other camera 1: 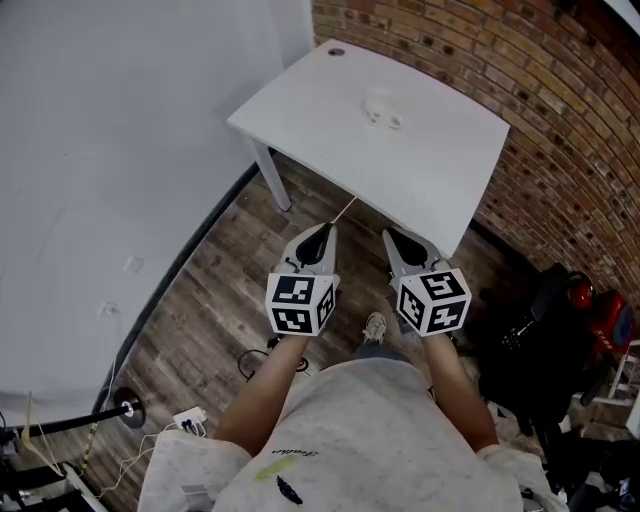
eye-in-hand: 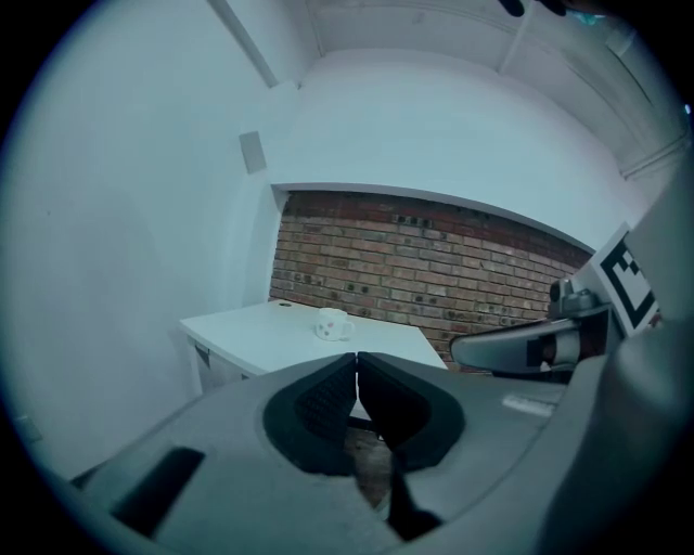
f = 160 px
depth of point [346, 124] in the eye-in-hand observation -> 27.7in.
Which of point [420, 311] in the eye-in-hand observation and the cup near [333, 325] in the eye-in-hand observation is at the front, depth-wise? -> The cup near [333, 325] in the eye-in-hand observation.
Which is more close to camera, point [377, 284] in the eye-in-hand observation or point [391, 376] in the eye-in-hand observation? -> Point [391, 376] in the eye-in-hand observation.
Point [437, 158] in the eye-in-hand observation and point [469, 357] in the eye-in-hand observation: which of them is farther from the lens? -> Point [437, 158] in the eye-in-hand observation.
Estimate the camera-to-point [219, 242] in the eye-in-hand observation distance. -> 26.6in.
